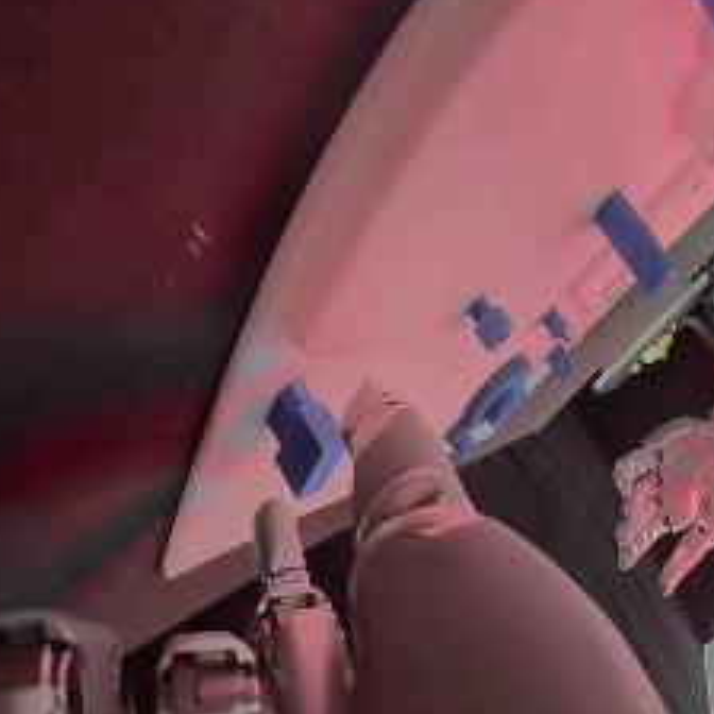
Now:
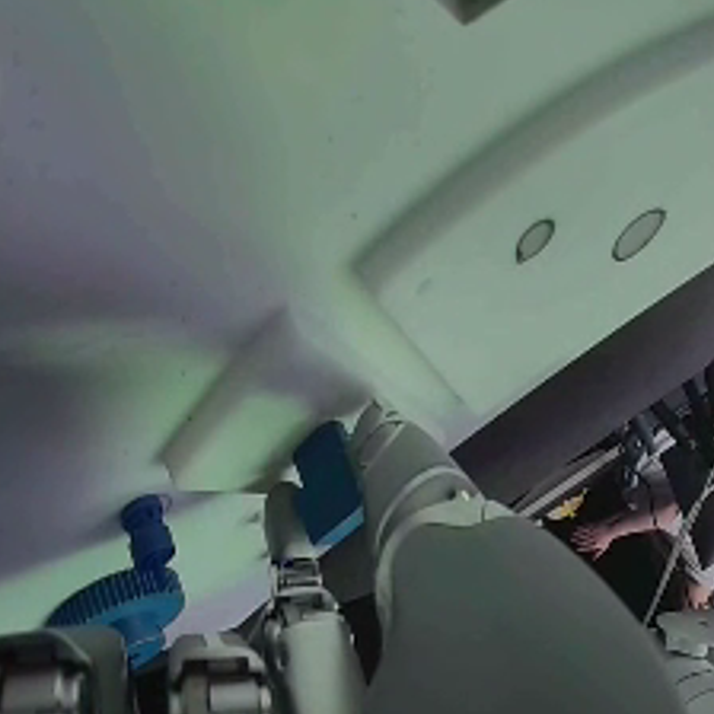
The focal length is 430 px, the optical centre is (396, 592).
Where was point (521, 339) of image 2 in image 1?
[680, 220]
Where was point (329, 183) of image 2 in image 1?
[652, 187]
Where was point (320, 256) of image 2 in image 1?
[640, 207]
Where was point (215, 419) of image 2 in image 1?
[598, 267]
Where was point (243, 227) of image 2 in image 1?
[632, 202]
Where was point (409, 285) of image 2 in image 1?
[661, 213]
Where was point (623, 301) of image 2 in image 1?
out of view
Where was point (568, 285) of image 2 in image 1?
[701, 194]
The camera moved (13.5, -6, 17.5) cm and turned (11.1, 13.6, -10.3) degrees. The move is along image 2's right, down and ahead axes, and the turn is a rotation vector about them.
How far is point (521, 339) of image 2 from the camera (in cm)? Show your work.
In image 1: (680, 220)
Lens distortion: too large to triangulate
Depth by eye ≈ 14.7 cm
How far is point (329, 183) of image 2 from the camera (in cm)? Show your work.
In image 1: (652, 187)
Lens distortion: too large to triangulate
Depth by eye ≈ 6.4 cm
